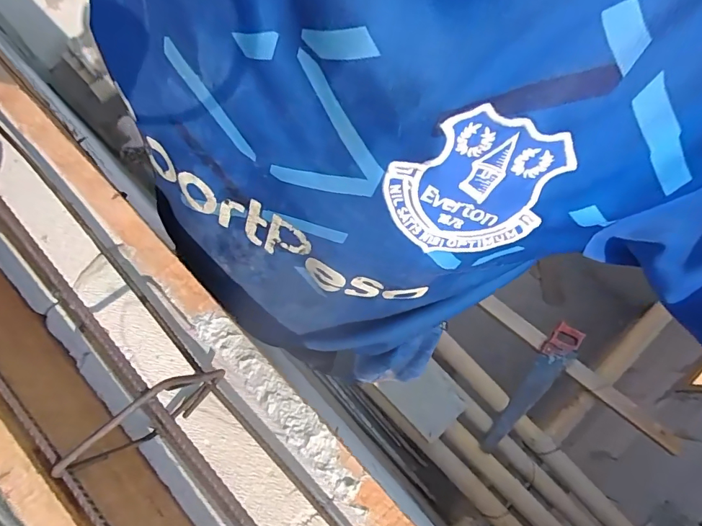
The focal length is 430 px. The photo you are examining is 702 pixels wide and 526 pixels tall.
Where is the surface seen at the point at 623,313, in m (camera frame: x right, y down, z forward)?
(0.928, 0.180, 1.541)

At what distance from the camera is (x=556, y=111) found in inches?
6.39

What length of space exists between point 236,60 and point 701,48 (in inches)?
6.56

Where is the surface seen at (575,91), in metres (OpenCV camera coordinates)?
(0.076, -0.058, 0.158)

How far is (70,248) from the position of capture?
352 millimetres

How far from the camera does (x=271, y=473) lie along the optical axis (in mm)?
312

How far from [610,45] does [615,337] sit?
1.672m

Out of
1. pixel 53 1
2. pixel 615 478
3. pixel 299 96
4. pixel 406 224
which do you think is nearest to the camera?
pixel 299 96

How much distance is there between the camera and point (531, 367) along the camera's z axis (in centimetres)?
145.0

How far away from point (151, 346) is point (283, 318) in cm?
10.6

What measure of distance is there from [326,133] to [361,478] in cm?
16.0

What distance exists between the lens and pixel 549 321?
4.868 ft

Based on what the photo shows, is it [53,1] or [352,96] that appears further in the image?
[53,1]

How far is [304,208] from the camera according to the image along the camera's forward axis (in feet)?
0.772

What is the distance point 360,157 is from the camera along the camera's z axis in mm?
191

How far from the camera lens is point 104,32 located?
0.773 ft

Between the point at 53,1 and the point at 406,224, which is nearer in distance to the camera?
the point at 406,224

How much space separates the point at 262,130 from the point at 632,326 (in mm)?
1695

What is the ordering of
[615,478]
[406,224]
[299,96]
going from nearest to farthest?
[299,96] → [406,224] → [615,478]

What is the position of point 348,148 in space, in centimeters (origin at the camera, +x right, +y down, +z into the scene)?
(-0.2, -4.8, 19.1)

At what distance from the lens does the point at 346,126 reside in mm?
184

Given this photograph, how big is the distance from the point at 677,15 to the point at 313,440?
20.8 cm

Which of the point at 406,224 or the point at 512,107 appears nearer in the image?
the point at 512,107
